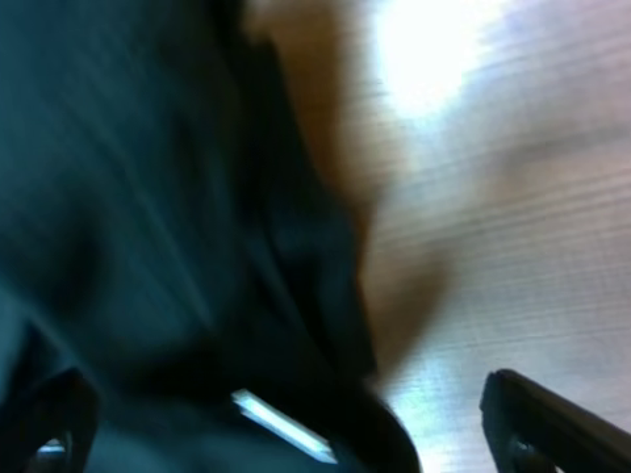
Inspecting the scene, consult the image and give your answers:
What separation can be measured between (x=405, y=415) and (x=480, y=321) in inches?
2.18

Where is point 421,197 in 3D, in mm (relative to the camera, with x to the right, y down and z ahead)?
(39, -14, 162)

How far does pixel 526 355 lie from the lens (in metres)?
0.17

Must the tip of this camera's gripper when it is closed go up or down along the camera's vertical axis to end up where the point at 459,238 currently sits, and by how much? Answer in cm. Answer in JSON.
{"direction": "up", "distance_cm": 3.4}

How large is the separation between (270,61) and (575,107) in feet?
0.35

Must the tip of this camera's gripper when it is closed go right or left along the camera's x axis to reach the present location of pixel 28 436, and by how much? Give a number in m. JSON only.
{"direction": "left", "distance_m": 0.042}

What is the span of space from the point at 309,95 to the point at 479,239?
83 mm

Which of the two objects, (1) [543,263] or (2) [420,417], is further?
(2) [420,417]

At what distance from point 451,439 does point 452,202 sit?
103mm

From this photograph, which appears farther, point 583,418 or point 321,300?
point 321,300

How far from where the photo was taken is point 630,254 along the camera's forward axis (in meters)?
0.15

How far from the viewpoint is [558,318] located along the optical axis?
0.528ft

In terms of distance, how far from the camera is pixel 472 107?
0.15m

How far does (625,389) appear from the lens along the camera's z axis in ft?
0.53

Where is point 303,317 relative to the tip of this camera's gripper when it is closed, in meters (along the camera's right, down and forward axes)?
(0.001, -0.004, 0.068)

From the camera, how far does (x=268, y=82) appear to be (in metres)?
0.16

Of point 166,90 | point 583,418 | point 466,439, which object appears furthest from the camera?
point 466,439

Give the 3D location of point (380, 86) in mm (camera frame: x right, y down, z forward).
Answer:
(23, -54, 155)

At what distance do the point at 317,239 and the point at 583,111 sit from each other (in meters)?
0.10

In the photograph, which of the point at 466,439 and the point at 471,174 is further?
the point at 466,439

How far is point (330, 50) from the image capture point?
0.16m

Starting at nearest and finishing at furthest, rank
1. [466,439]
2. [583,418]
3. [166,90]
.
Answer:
[583,418] → [166,90] → [466,439]

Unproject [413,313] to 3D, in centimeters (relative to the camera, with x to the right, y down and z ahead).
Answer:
(3.9, 3.1, 17.5)

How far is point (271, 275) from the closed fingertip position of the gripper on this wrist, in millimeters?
65

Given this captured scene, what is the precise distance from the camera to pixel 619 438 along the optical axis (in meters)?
0.07

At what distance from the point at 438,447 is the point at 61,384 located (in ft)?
0.53

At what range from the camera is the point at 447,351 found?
0.17m
